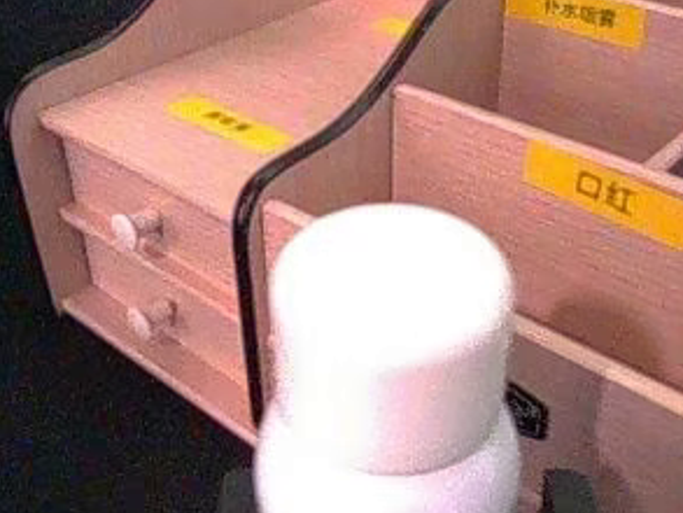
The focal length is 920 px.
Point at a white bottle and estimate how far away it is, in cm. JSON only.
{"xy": [385, 460], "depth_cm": 13.0}
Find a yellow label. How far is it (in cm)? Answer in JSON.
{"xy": [614, 197], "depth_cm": 24.0}
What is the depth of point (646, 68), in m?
0.285
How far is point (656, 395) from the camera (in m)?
0.187
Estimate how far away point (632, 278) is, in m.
0.247
